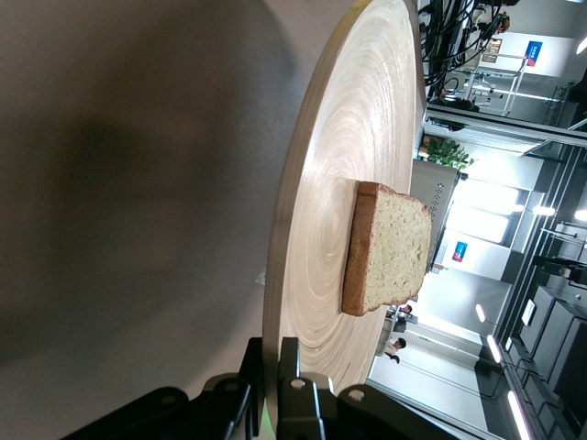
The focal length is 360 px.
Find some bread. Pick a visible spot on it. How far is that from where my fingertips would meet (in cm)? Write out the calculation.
Where the fingertips would meet: pixel (274, 358), depth ≈ 16.4 cm
Bread: pixel (392, 222), depth ≈ 28.5 cm
Forward = object depth - fingertip depth = 28.5 - 16.4 = 12.1 cm
Right of the fingertips ≈ 8.7 cm
Down from the fingertips ≈ -6.4 cm
Straight-line distance = √(forward² + right² + down²) = √(12.1² + 8.7² + (-6.4)²) = 16.2 cm
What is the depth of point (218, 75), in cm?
22.2
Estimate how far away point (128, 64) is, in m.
0.162
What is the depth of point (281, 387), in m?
0.119
